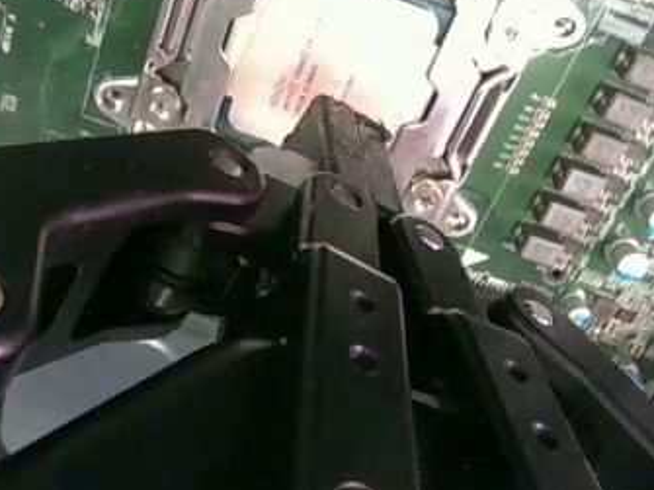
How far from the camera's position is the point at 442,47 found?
178 mm

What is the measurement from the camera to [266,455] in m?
0.073

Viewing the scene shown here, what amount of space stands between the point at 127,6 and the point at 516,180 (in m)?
0.108

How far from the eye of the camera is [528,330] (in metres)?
0.117

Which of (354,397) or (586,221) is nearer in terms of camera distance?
(354,397)

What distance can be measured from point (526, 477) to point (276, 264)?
0.152 feet

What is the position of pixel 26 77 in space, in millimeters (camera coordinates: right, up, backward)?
(-77, 43, -190)

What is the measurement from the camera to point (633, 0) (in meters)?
0.178

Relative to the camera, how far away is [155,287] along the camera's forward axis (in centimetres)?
10.8

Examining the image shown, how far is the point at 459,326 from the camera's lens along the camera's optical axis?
0.102 meters

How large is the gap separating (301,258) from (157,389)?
3.0 cm

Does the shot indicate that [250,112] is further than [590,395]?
Yes

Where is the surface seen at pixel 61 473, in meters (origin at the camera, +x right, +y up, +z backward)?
(-0.022, -0.019, -0.063)

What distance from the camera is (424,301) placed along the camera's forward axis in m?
0.109

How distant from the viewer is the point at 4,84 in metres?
0.191

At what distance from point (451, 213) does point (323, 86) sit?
0.171 ft

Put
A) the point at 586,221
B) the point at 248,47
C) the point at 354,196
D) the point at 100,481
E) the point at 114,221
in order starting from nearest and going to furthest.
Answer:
the point at 100,481, the point at 114,221, the point at 354,196, the point at 248,47, the point at 586,221
